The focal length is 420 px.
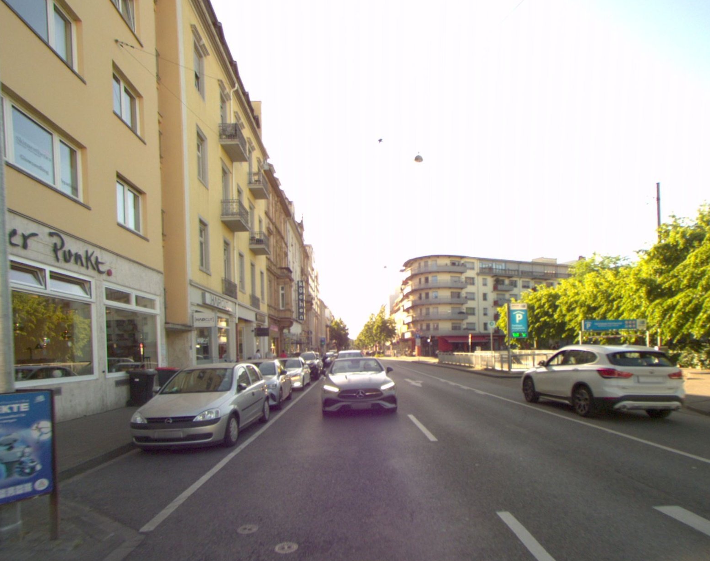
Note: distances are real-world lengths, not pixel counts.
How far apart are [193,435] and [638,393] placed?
7.60 metres

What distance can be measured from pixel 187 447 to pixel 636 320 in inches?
1102

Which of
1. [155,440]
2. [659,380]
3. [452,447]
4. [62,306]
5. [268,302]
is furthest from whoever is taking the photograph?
[268,302]

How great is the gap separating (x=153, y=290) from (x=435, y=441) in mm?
10848

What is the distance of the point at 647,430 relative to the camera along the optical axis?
702cm

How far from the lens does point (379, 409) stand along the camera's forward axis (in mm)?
9550

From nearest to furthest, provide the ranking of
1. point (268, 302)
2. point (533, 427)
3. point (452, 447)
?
point (452, 447)
point (533, 427)
point (268, 302)

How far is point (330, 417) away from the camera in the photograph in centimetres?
959

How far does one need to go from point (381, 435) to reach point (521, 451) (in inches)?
111

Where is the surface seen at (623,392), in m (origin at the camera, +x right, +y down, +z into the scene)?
(4.93, 2.07, 7.47)

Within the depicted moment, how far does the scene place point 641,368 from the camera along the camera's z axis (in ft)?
24.7

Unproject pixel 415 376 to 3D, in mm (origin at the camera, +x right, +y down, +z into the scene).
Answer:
(3889, 6204, 26414)

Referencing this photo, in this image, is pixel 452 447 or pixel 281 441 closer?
pixel 452 447

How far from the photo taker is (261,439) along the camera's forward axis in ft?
25.6

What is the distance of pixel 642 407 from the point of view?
7137 millimetres

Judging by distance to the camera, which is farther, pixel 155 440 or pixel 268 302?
pixel 268 302

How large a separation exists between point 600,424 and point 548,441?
136 centimetres

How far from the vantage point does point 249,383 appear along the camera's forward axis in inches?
333

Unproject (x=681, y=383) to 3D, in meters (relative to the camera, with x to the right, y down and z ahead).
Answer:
(5.79, 1.82, 7.23)

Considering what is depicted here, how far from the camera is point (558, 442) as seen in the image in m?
7.54

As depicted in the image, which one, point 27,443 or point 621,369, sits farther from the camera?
point 621,369

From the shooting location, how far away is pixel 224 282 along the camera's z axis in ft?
72.0

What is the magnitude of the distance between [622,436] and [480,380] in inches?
626
